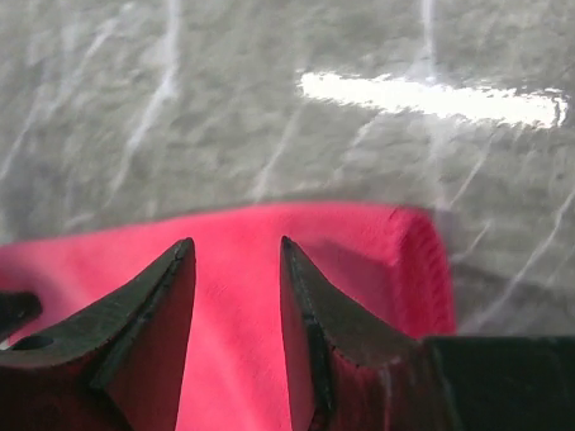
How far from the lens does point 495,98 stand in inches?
5.28

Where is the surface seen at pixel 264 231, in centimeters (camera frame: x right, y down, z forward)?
(-0.9, 0.6, 18.4)

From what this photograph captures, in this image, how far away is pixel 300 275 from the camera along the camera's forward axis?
113 millimetres

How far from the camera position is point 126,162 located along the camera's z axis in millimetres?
232

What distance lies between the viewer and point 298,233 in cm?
17.5

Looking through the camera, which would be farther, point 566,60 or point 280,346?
point 280,346

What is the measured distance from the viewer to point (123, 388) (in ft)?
0.247

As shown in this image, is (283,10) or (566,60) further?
(283,10)

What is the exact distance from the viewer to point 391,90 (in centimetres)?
15.1

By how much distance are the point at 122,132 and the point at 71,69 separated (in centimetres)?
5.5

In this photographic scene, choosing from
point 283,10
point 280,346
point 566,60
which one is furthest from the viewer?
point 280,346

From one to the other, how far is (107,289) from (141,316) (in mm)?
178

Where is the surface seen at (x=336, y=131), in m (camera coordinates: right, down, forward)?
(0.016, -0.028, 0.163)

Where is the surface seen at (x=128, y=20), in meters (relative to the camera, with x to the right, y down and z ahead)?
(-0.073, -0.089, 0.220)

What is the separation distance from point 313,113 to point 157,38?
88 mm

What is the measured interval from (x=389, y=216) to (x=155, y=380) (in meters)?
0.085

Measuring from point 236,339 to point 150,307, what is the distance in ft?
0.392

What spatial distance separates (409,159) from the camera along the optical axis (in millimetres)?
150

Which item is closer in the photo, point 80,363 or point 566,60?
point 80,363

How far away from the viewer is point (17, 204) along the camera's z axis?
305 millimetres

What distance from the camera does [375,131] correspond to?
155mm

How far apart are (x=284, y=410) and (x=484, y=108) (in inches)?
5.13

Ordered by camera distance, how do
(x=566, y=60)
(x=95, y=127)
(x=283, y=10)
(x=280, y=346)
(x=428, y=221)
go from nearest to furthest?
(x=566, y=60) < (x=428, y=221) < (x=283, y=10) < (x=280, y=346) < (x=95, y=127)
